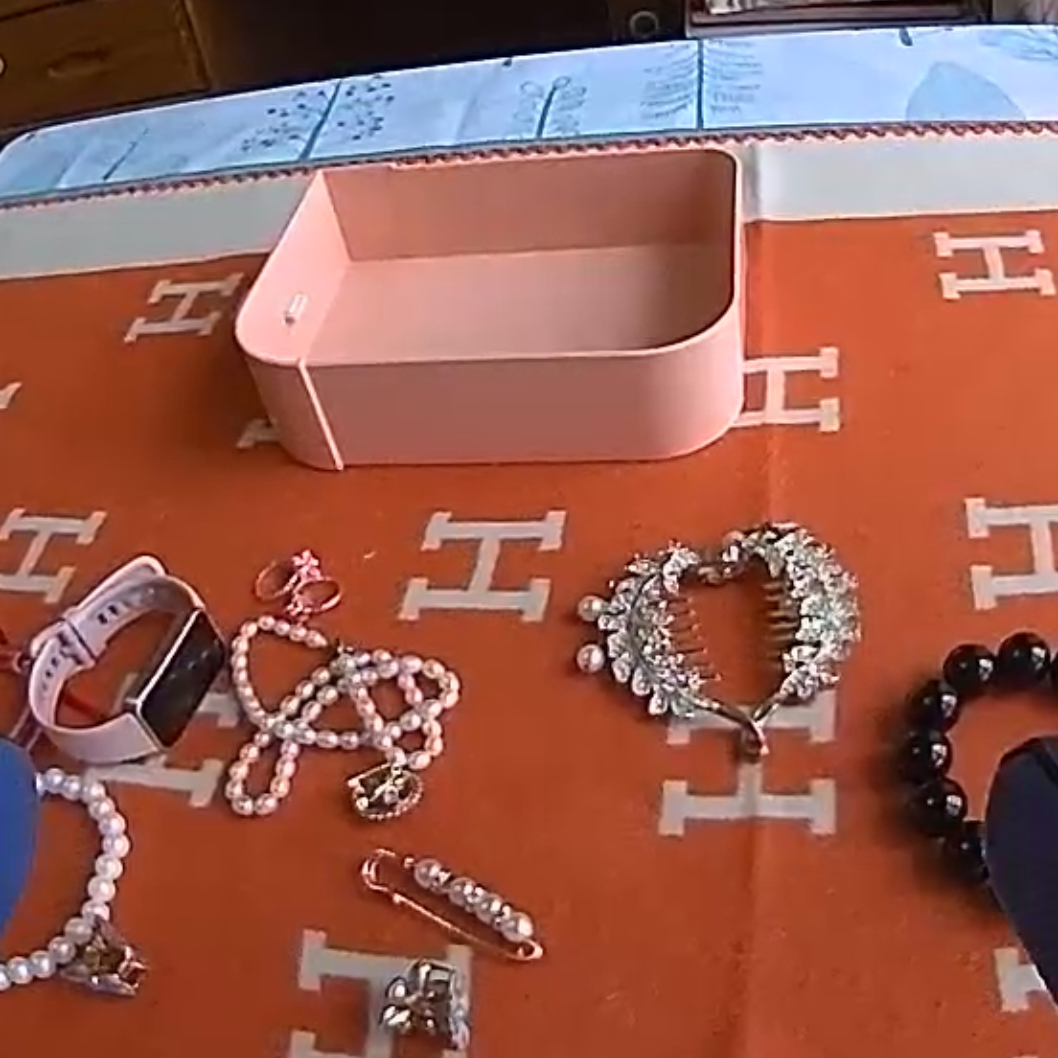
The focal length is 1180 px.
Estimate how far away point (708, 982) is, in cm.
25.4
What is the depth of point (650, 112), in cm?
57.3
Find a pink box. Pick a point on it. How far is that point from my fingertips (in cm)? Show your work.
Where the fingertips would meet: at (515, 750), depth ≈ 12.9 cm
Pink box: at (514, 307), depth ≈ 46.3 cm
Forward = object depth - fingertip depth = 46.3 - 12.9 = 33.4 cm
Right of the fingertips ≈ 0.2 cm
Down from the fingertips ≈ -8.3 cm
Distance = sqrt(forward^2 + right^2 + down^2) = sqrt(33.4^2 + 0.2^2 + (-8.3)^2) = 34.4 cm
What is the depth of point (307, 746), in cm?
32.6
